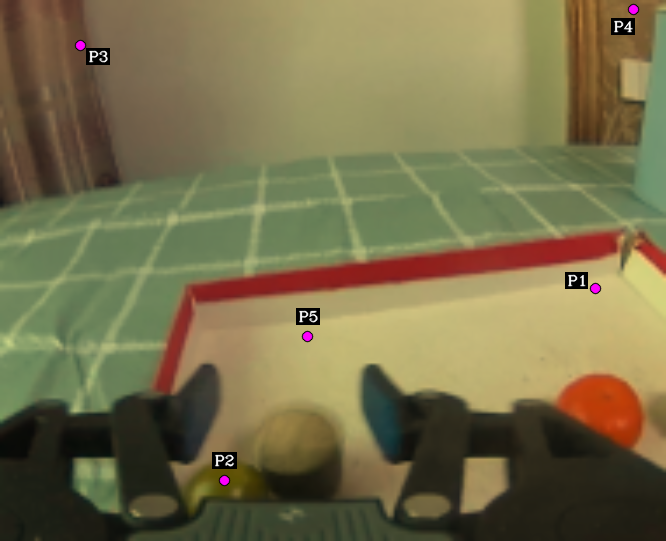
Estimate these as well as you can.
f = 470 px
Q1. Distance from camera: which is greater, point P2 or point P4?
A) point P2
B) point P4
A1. B)

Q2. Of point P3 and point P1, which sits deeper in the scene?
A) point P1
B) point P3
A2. B)

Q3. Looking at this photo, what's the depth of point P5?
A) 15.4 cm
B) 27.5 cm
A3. B)

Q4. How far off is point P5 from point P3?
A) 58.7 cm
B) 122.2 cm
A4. B)

